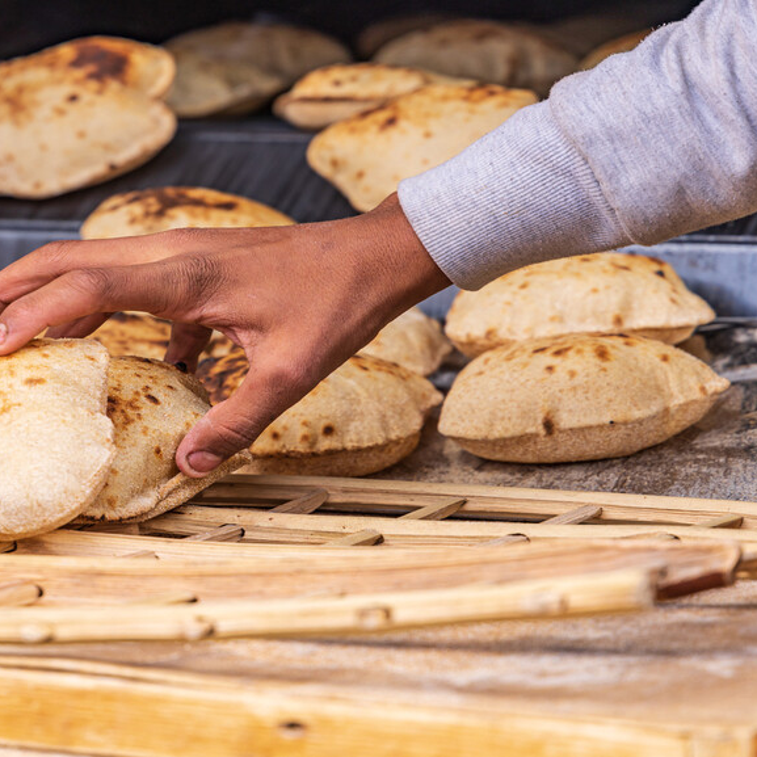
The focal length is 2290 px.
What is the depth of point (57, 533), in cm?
83.4
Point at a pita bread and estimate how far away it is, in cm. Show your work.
Pixel: (577, 398)
Edges: (444, 411), (727, 385)
Apparent span = √((727 − 444)² + (411 − 385)²) = 284 px
Real span ≈ 12.2 cm
Depth = focal length × real span / apparent span = 2290 × 12.2 / 284 = 98.4 cm
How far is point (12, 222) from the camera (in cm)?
129.2
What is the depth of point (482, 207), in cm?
83.6
